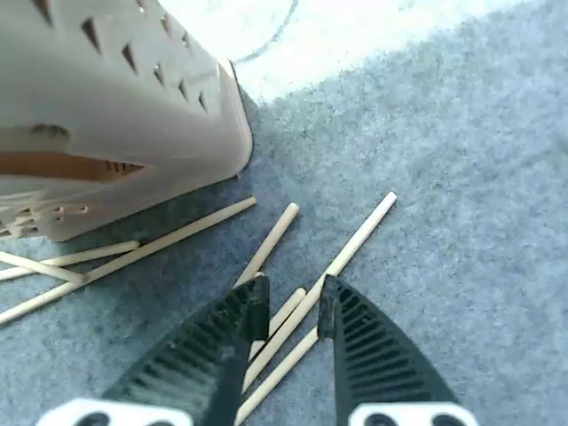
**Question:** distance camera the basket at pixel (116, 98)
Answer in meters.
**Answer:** 0.111 m

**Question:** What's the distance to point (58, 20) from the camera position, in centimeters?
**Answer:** 9.1 cm

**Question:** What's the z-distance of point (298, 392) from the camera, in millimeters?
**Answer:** 203 mm

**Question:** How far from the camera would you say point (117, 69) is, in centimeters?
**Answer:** 11.1 cm

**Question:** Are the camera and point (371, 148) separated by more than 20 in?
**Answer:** no

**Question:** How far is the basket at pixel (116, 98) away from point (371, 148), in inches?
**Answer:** 4.8 in

